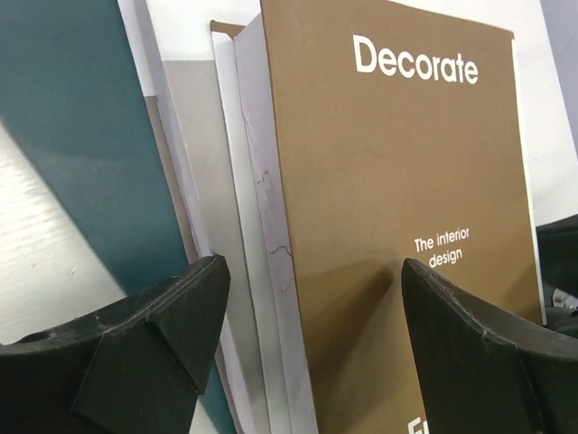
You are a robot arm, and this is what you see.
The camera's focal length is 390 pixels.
Order pixel (x=38, y=119) and pixel (x=510, y=133) by distance to the camera: which is closest?
pixel (x=38, y=119)
Give me the range from the camera to pixel (x=40, y=345). Give it in m. Digits only.
0.070
Is pixel (x=313, y=400) farther from the camera than pixel (x=51, y=212)?
no
How far is pixel (x=405, y=83) from me, looking through this camera? Give it in m. Digits only.
0.156
Estimate the distance that separates pixel (x=40, y=345) and pixel (x=405, y=83). Give it in m. Digits only.
0.146
What's the spatial distance between pixel (x=313, y=400) and pixel (x=38, y=119)? Give it in m. Digits only.
0.152
I need to know: is pixel (x=453, y=276) over 0.12 m from the camera?
yes
